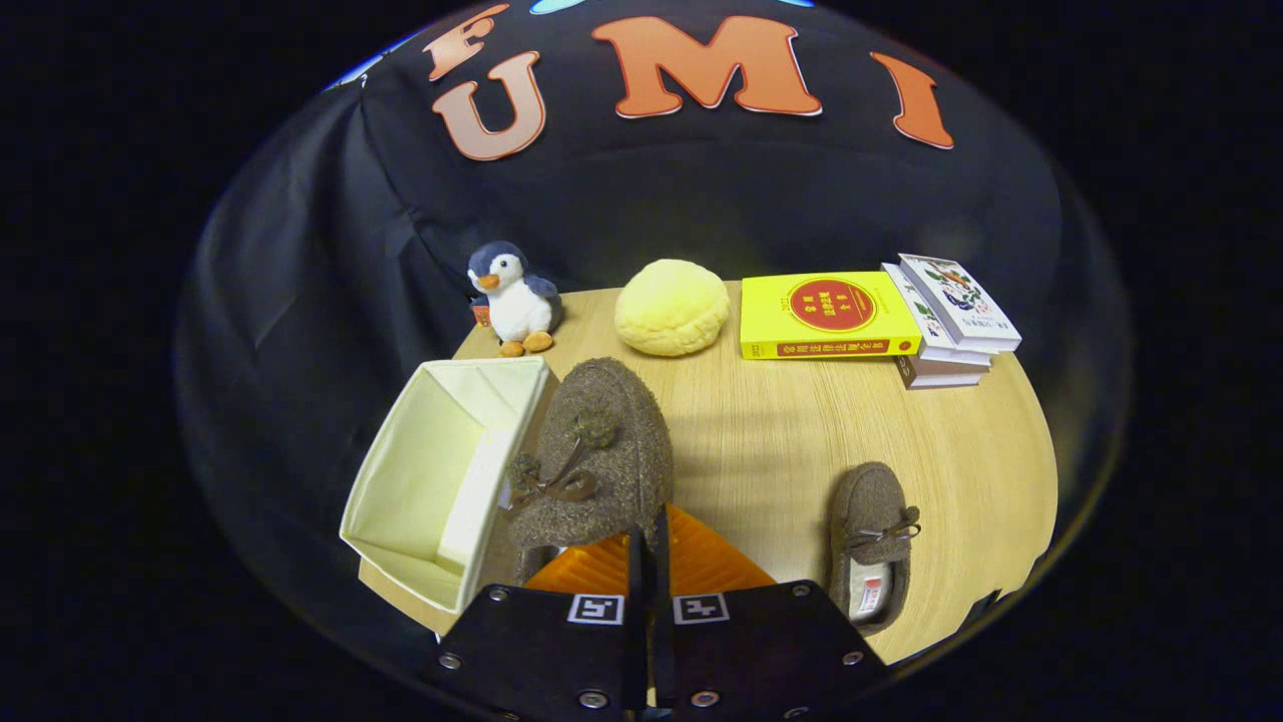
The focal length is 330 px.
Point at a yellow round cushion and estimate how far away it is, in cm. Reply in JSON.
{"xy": [672, 306], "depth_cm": 42.5}
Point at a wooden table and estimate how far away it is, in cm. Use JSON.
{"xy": [782, 431], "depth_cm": 37.6}
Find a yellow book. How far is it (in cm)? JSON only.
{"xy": [827, 314], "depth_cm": 42.4}
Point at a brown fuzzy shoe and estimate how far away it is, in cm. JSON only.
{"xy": [599, 456], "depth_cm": 13.6}
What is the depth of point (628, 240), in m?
0.663
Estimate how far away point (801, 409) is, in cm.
39.1
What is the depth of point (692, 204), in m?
0.558
